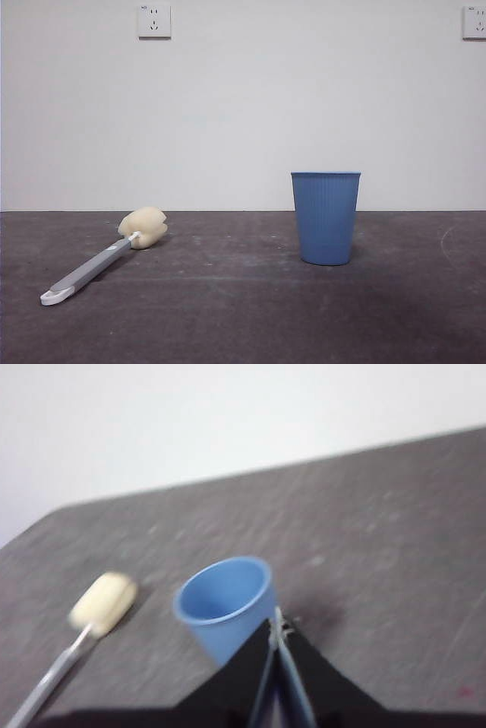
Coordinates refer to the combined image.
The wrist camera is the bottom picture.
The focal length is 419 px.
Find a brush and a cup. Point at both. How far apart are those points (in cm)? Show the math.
Brush: pixel (85, 627), depth: about 52.3 cm
Cup: pixel (224, 603), depth: about 39.4 cm
Gap in the image plane: about 19.5 cm
Depth gap = 52.3 - 39.4 = 12.9 cm
Straight-line distance = sqrt(gap in the image plane^2 + depth gap^2) = sqrt(19.5^2 + 12.9^2) = 23.4 cm
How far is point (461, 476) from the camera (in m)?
0.575
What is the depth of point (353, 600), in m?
0.444
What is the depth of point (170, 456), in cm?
88.3
